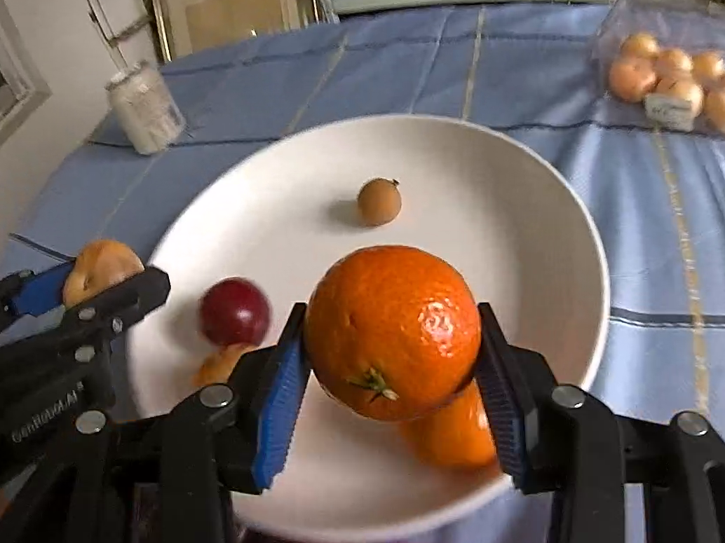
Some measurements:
Which way should the camera pan to push the white dish at (x=488, y=207) further from the centre of the view, left or right? -> Left
With image x growing to the right, if the target is the mandarin at (x=390, y=321) and the gripper is at the red fruit at (x=235, y=311), is the error (target x minus gripper x) positive or negative? -> Positive
Imagine wiping the image blank with a sideways stroke beginning at the left border. Does the white dish at (x=488, y=207) vanish ahead of the centre point? -> No
If a plate must go to the right of both the red fruit at (x=235, y=311) and the mandarin at (x=390, y=321) in the image, which one must it go beside, the red fruit at (x=235, y=311) or the mandarin at (x=390, y=321)? -> The mandarin
